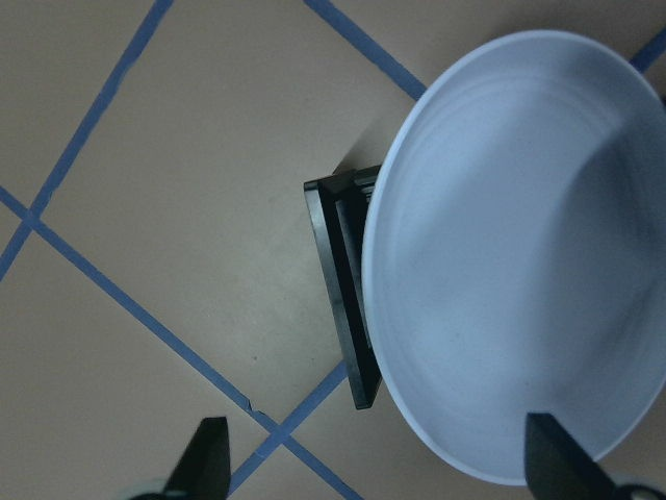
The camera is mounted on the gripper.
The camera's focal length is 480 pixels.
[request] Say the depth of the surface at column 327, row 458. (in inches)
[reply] Approx. 13.4 in
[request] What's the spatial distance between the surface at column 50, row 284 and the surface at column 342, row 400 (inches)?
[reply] Approx. 8.8 in
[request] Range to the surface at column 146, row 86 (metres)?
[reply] Approx. 0.300 m
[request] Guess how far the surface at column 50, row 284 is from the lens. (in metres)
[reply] Approx. 0.345 m
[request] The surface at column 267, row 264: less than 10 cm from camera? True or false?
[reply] False
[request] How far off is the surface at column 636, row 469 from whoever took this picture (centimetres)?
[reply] Approx. 30.3 cm
